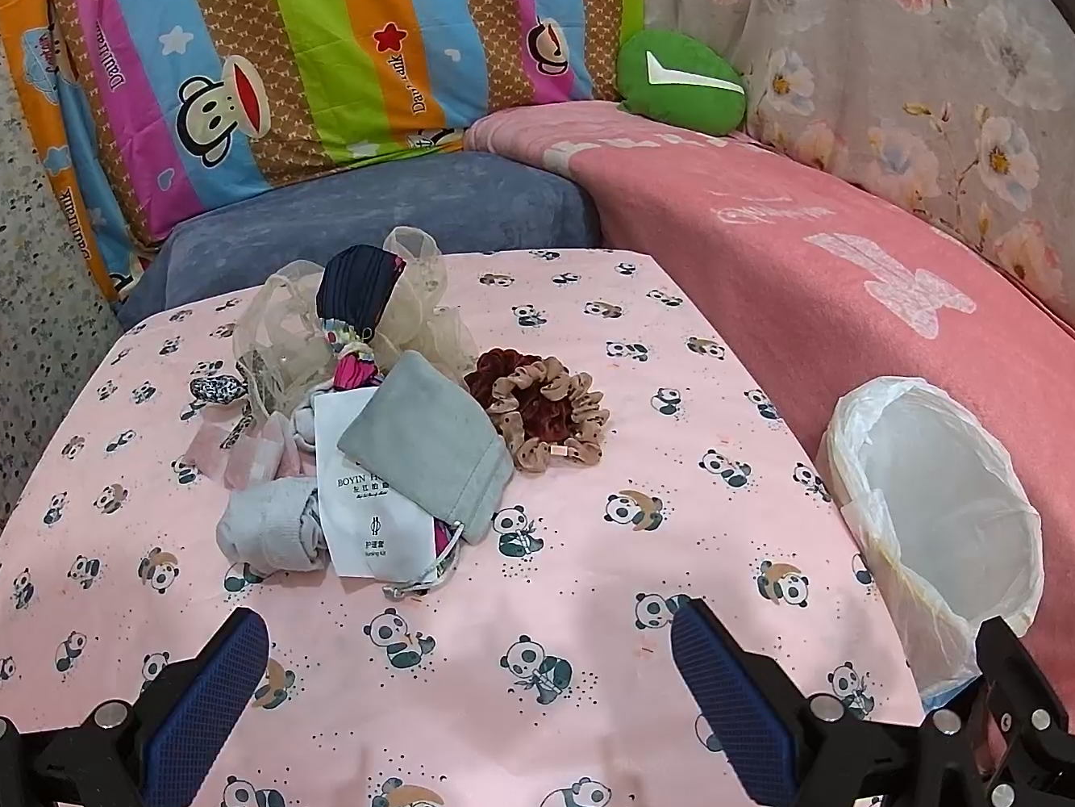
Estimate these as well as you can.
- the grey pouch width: 93mm
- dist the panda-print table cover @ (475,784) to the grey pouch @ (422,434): 181mm
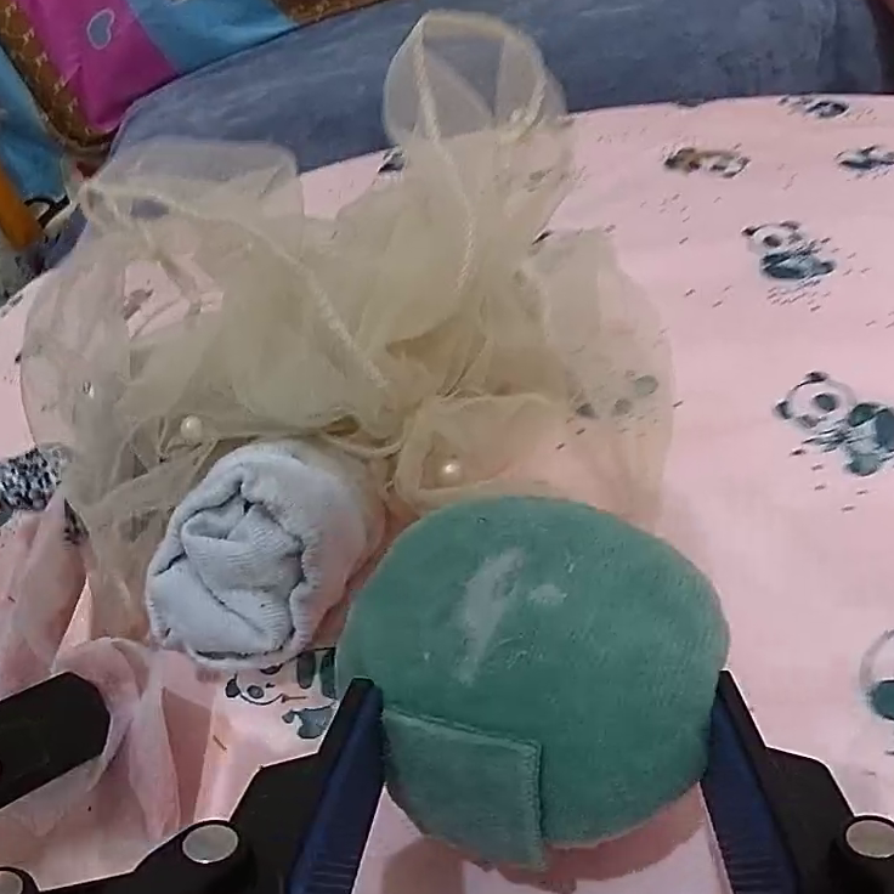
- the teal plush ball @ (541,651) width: 56mm
